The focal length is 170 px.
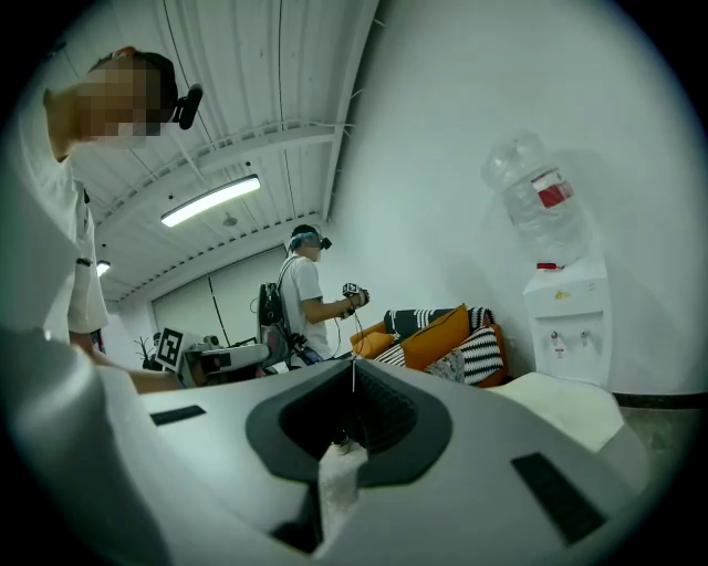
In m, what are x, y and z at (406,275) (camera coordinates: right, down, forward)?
(0.575, -0.011, 1.725)

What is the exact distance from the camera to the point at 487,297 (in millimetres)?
908

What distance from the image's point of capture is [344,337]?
3108 millimetres

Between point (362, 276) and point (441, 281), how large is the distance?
70.24 inches

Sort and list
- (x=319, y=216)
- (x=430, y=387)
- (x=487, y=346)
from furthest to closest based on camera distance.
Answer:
(x=319, y=216)
(x=487, y=346)
(x=430, y=387)

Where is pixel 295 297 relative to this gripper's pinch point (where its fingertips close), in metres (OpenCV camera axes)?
(-0.300, 0.061, 0.756)

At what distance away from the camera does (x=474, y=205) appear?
79.6cm

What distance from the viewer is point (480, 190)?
72.2 centimetres

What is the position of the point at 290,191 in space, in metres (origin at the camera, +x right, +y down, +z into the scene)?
(-1.049, -1.430, 2.513)

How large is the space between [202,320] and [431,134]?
4.52m

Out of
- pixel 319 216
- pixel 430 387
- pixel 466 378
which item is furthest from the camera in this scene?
pixel 319 216

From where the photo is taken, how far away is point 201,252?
2.73 m

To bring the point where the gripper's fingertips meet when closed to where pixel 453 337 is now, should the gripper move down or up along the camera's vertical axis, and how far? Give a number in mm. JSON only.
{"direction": "down", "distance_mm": 304}

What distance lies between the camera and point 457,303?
1.18 metres

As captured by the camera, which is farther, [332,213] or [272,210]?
[332,213]

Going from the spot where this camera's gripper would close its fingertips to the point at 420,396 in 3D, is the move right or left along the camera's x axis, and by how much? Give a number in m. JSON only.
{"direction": "right", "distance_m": 0.038}

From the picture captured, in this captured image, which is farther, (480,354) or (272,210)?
(272,210)

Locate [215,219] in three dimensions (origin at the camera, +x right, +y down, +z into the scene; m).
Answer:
(-2.255, -0.941, 2.177)

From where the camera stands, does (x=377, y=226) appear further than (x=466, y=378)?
Yes

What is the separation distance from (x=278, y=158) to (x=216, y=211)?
1292 millimetres

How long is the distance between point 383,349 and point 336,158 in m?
2.47

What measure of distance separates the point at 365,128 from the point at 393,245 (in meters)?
1.29

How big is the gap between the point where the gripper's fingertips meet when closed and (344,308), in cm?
83.7

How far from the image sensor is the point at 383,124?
1.14 metres

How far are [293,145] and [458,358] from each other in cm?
236.3

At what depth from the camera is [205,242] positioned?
8.325ft

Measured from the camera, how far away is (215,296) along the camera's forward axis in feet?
9.50
